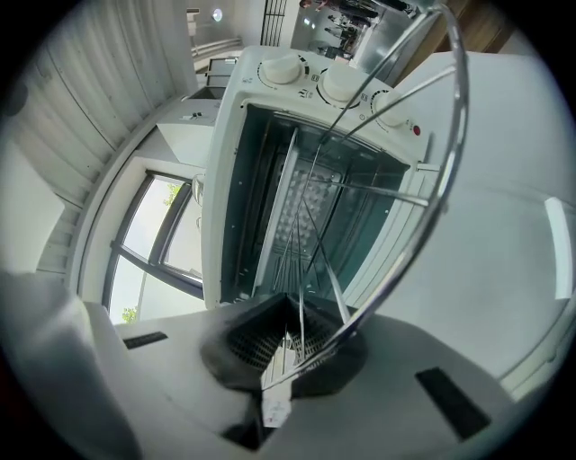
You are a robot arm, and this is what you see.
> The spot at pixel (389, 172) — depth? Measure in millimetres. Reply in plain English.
Along the camera's viewing axis, the spot at pixel (389, 172) is 169mm out.
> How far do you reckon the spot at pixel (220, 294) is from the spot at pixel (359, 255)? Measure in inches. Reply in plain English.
Measured in 3D, the distance from the spot at pixel (220, 294) to the spot at pixel (359, 255) is 10.2in.
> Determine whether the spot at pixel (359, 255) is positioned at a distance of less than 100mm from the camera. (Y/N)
N
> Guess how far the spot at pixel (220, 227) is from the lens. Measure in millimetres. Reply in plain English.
From the viewpoint of this photo, the spot at pixel (220, 227) is 167mm away.
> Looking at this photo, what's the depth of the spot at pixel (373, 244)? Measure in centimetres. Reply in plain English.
The spot at pixel (373, 244) lies at roughly 17.8cm from the camera.
